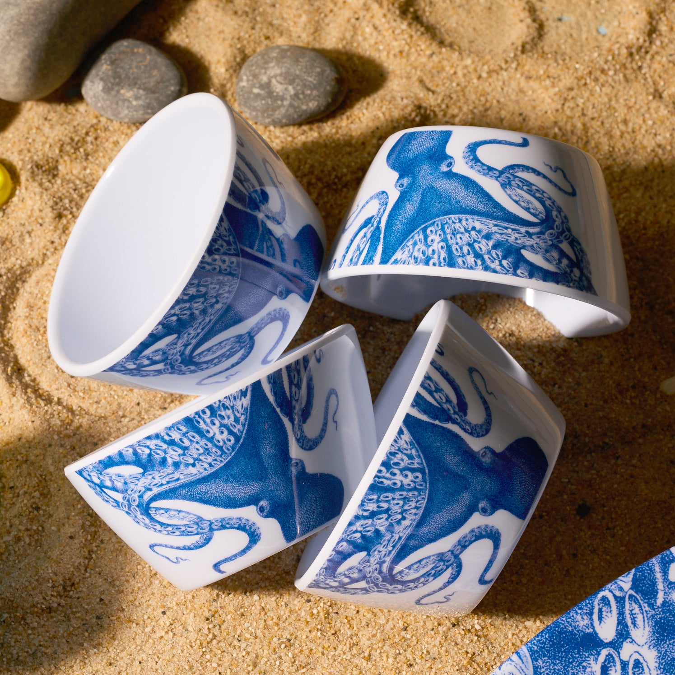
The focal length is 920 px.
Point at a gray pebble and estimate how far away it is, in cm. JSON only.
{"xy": [288, 86], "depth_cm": 26.9}
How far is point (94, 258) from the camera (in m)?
0.265
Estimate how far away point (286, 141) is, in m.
0.276
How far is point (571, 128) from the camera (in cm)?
26.9
